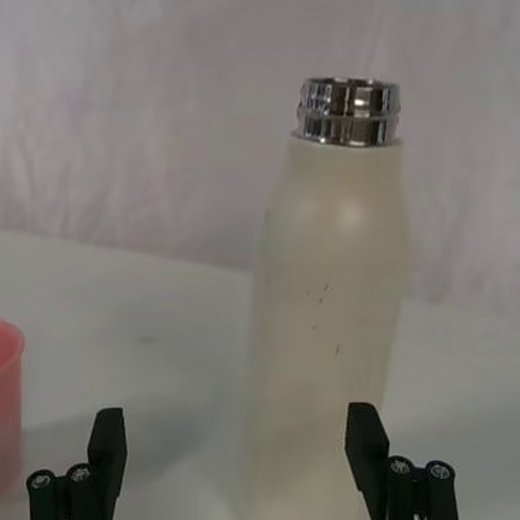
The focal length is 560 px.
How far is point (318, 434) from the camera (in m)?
0.231
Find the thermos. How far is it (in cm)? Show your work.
Position in the image: (326, 303)
Opposite edges: (253, 303), (395, 317)
Span in the image = √((395 - 253)² + (317 - 303)²) = 143 px
Physical span ≈ 5.8 cm
Distance from the camera = focal length × physical span / span in the image = 560 × 5.8 / 143 = 22.7 cm
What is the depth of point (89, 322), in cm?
48.1
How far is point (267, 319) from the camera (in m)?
0.231
